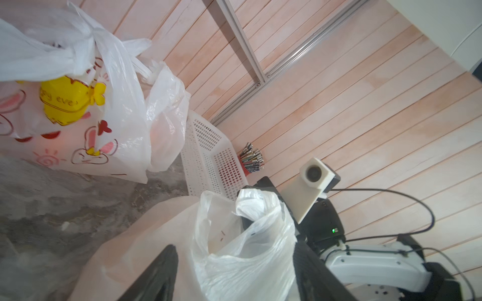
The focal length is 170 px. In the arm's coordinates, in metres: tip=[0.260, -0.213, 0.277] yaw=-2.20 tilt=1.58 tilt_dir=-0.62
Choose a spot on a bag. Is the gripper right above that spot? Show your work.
Bag: pixel (76, 127)
Where the gripper would land: below the image
Gap right in the image ≈ -0.151 m
Gap up in the image ≈ 0.158 m
Image right, in the arm's axes = (cos(yaw), sin(yaw)) = (cos(-2.20), sin(-2.20)) = (-0.589, -0.808)
Image up, in the arm's axes = (-sin(yaw), cos(yaw)) = (0.808, -0.589)
Move = gap right × image right + gap up × image up = -0.151 × (-0.589, -0.808) + 0.158 × (0.808, -0.589) = (0.217, 0.029) m
New position = tip + move = (0.260, -0.213) + (0.217, 0.029) = (0.477, -0.184) m
Distance to move = √(0.217² + 0.029²) = 0.219 m
Lined up (within 0.02 m)? 0.219 ≥ 0.02, so no
